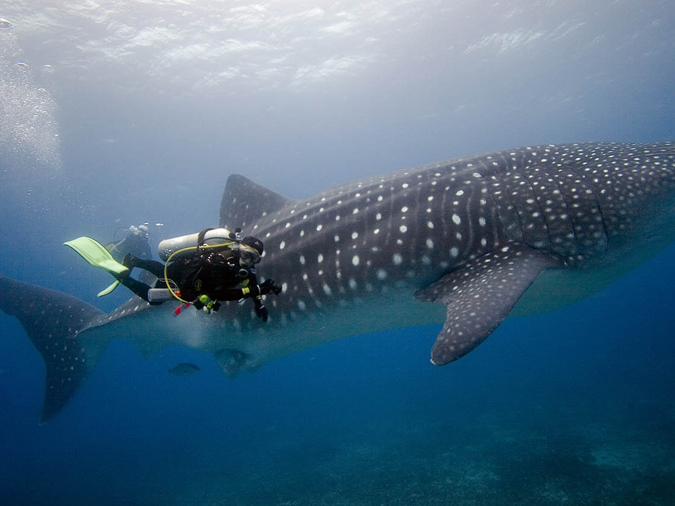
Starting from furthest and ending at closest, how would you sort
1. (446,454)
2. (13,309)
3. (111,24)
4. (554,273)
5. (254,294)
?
(111,24) > (446,454) > (13,309) > (554,273) > (254,294)

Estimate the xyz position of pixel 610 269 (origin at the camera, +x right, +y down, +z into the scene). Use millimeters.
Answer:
(3656, 224, 4908)

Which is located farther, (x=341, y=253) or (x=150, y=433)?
(x=150, y=433)

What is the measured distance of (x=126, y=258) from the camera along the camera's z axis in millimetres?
4710

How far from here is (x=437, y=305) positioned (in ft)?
17.1

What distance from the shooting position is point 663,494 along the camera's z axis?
7.65m

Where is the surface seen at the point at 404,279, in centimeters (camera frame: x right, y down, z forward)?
(91, 35, 507)

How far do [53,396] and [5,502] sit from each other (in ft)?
56.6

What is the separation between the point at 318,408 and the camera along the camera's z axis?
29889 mm

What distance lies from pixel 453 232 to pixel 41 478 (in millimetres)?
29243

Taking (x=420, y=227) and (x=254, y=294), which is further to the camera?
(x=420, y=227)

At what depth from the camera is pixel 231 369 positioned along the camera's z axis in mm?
7192

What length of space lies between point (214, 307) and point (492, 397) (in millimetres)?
21835

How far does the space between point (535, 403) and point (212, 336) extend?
59.9ft

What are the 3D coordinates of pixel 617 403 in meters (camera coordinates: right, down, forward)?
(12.44, 6.70, 16.29)

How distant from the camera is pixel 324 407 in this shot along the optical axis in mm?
29724

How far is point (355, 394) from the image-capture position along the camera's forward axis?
3297cm

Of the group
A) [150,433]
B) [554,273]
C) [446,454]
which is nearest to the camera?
[554,273]

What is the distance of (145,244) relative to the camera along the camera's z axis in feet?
49.7

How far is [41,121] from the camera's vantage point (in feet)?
99.5

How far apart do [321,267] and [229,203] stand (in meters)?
2.78

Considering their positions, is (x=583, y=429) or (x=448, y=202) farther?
(x=583, y=429)

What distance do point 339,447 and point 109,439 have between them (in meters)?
25.6
